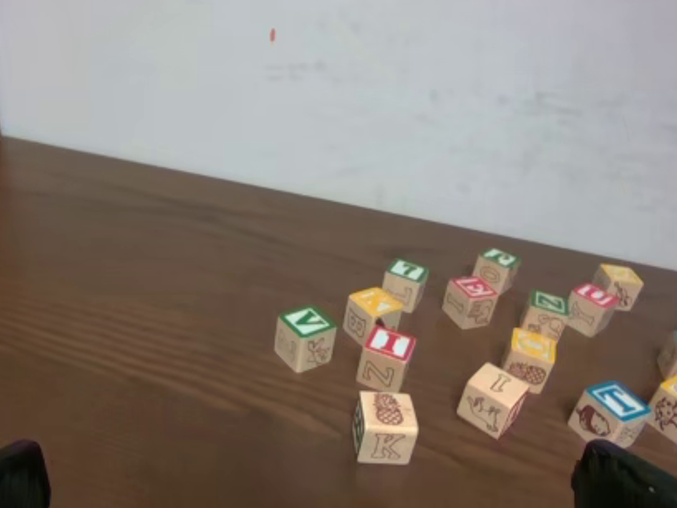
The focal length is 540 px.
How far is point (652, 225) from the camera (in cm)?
56.7
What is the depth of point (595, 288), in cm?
45.6
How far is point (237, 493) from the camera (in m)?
0.281
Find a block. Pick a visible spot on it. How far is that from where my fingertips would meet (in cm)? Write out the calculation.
Where the fingertips would meet: pixel (301, 472), depth ≈ 9.5 cm
Block: pixel (386, 416), depth ≈ 30.0 cm
Forward = object depth − fingertip depth = 30.0 − 9.5 = 20.5 cm
Right of the fingertips ≈ 4.6 cm
Down from the fingertips ≈ 4.1 cm
Straight-line distance = √(forward² + right² + down²) = √(20.5² + 4.6² + 4.1²) = 21.4 cm
